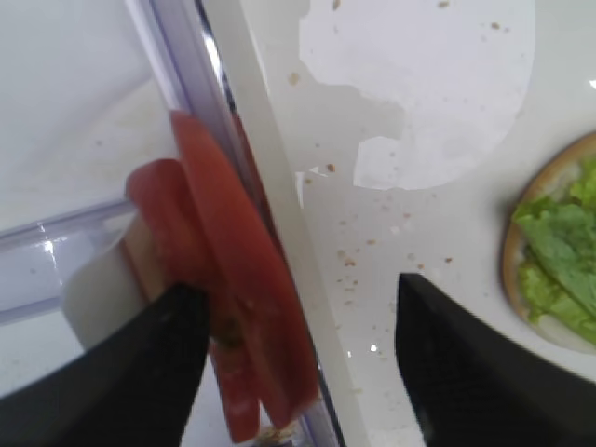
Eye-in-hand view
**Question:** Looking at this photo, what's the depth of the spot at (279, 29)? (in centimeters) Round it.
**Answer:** Looks like 14 cm.

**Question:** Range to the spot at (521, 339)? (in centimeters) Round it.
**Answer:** It's roughly 20 cm from the lens.

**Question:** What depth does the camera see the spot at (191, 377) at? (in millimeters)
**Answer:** The camera is 108 mm from the spot at (191, 377).

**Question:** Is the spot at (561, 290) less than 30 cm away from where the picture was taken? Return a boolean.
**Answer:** true

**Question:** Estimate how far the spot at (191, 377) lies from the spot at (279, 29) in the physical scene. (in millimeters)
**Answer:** Approximately 101 mm.

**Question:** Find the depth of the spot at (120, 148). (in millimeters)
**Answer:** About 153 mm from the camera.

